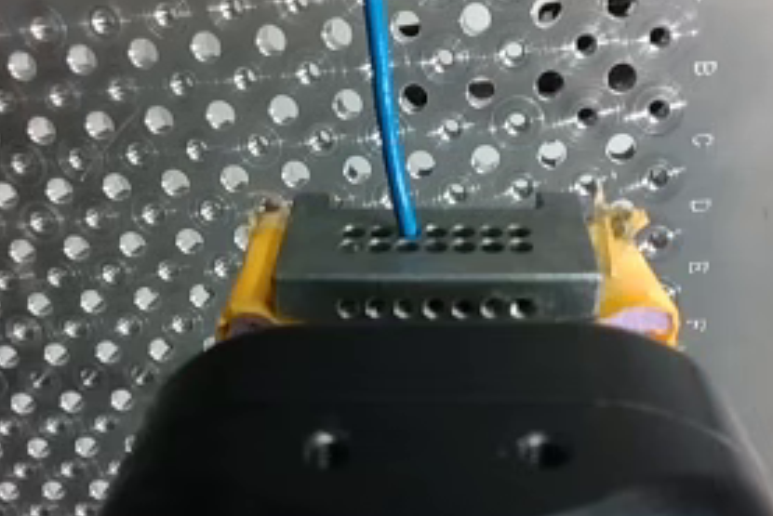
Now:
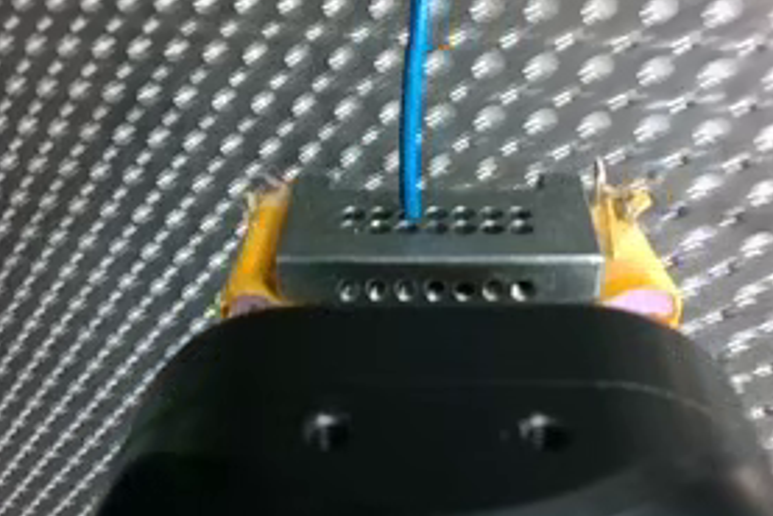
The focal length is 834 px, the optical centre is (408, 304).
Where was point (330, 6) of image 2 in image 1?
out of view
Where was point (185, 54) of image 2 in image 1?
out of view
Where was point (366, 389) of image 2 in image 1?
on the gripper
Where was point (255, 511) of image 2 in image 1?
on the gripper
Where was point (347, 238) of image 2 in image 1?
moved
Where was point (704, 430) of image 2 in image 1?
on the gripper
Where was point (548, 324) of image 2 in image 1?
on the gripper
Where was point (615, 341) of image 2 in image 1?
on the gripper
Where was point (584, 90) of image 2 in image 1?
out of view
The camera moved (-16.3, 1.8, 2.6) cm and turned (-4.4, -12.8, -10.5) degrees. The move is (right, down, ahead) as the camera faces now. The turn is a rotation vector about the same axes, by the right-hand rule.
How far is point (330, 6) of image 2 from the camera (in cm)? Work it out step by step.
In image 1: out of view, so can't triangulate
Depth by eye ≈ 32.4 cm
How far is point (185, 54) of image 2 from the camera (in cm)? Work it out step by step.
In image 1: out of view, so can't triangulate
Depth by eye ≈ 36.3 cm
